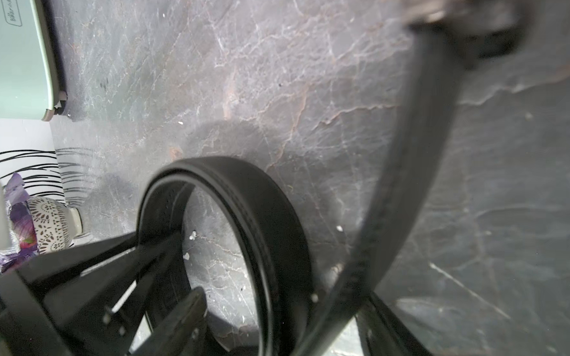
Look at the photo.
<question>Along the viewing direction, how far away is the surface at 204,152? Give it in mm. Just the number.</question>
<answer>154</answer>
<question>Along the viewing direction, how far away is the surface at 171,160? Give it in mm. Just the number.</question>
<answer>182</answer>
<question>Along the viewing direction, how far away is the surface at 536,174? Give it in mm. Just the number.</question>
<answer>61</answer>
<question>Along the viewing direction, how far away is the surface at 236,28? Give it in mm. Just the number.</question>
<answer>121</answer>
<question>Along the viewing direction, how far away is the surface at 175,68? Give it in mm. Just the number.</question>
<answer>163</answer>
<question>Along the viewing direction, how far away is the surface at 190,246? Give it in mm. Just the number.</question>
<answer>186</answer>
